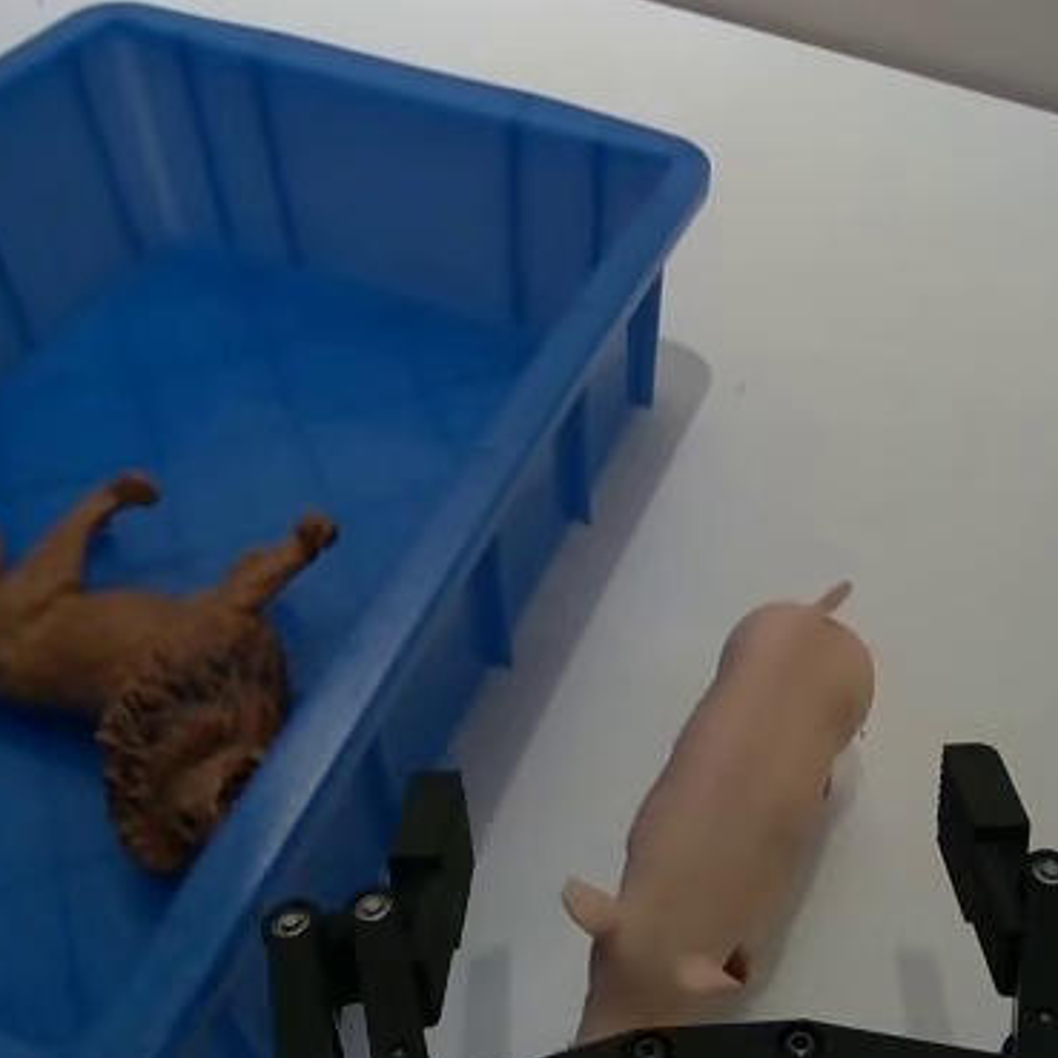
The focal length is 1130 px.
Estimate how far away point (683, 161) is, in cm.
27.4
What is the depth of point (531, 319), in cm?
32.5
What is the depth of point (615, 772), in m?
0.243
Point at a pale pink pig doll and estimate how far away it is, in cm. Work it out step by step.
Location: (735, 792)
Edges: (657, 777), (803, 873)
Apparent size = √((803 - 657)² + (873 - 777)²) = 175 px
Real size ≈ 3.1 cm
Distance from the camera = focal length × real size / apparent size = 1130 × 3.1 / 175 = 20.0 cm
